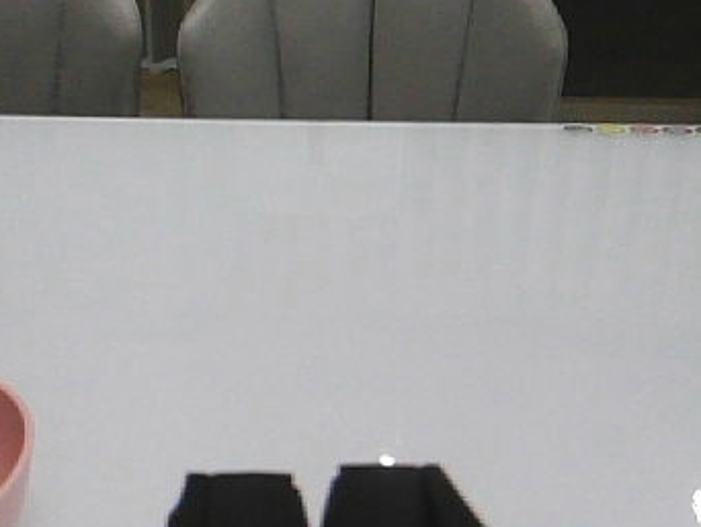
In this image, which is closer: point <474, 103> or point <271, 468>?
Point <271, 468>.

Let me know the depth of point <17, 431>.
Around 36.5 cm.

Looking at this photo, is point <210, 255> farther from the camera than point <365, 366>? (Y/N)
Y.

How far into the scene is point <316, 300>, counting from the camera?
Around 58.6 cm.

